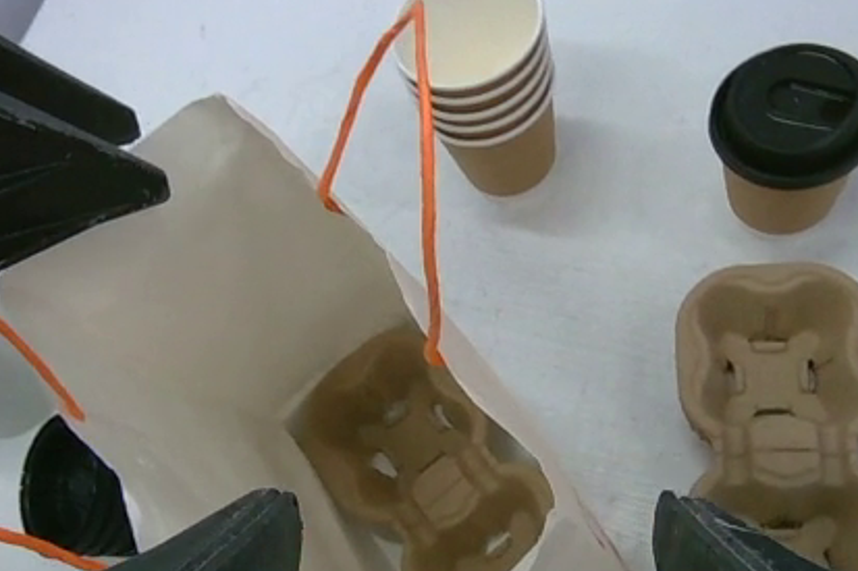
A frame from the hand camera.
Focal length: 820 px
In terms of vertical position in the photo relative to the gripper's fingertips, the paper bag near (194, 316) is further up.
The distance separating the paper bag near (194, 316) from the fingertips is 271 mm.
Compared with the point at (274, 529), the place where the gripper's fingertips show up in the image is higher.
